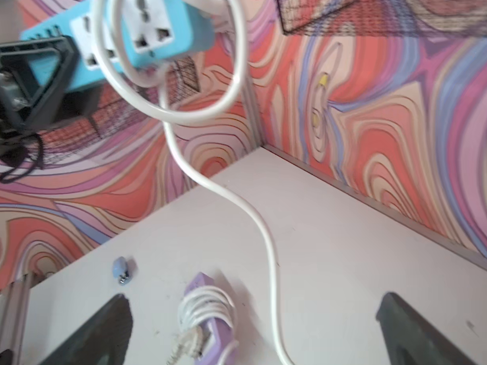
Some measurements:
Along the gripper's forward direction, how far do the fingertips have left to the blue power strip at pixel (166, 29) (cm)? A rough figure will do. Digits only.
13
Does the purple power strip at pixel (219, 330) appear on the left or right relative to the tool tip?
left
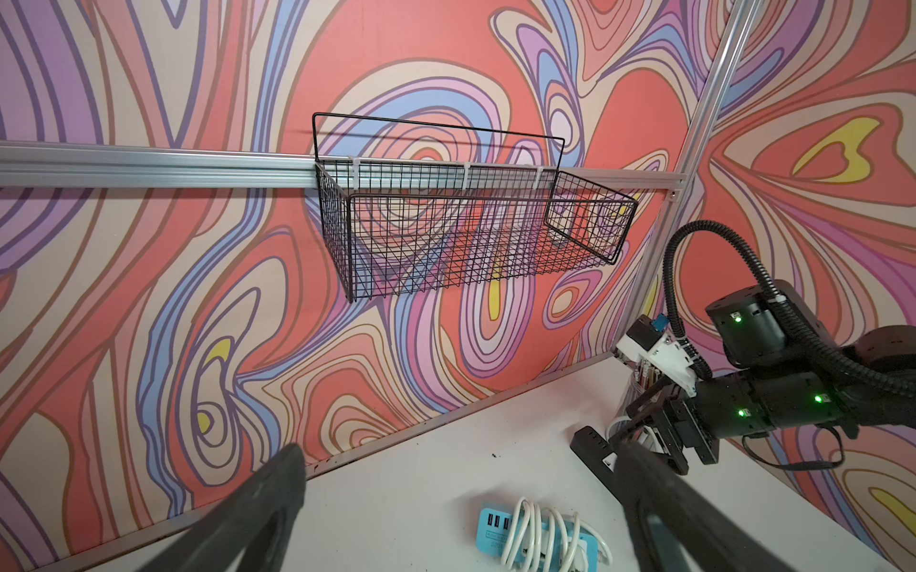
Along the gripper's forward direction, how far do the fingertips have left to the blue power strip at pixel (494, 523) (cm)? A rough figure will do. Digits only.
19
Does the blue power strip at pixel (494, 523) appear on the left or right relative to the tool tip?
right
